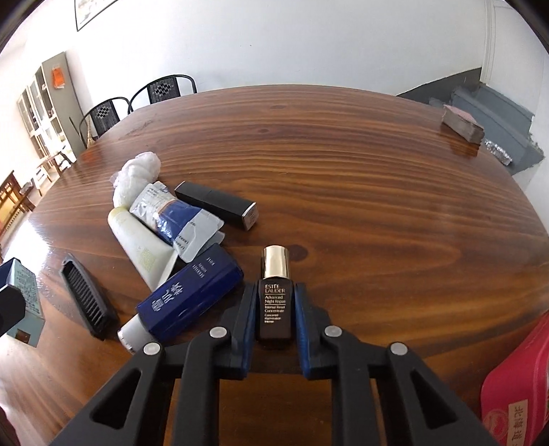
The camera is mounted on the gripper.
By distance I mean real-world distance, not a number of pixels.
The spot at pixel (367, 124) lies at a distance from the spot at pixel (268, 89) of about 11.5in.
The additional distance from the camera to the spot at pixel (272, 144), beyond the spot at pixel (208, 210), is 3.7in.
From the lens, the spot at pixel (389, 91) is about 51.4in away.
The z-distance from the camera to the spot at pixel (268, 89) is 18.6in.
